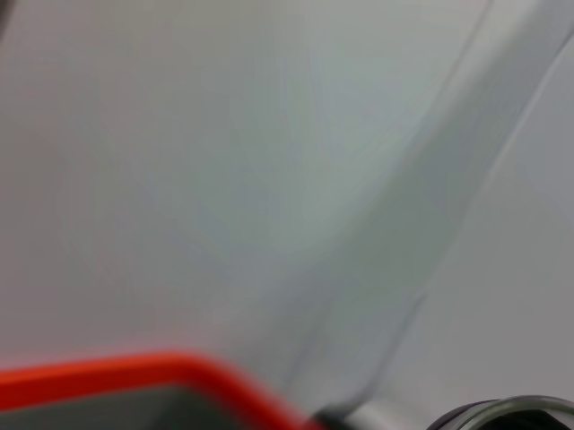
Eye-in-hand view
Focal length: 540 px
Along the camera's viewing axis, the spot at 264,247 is 0.47 meters out.
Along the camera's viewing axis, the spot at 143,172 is 0.33 meters out.
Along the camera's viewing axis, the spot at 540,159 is 0.84 meters out.
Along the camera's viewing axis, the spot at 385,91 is 0.50 meters out.
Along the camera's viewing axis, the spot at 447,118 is 0.64 meters out.
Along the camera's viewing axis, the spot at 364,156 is 0.52 meters out.
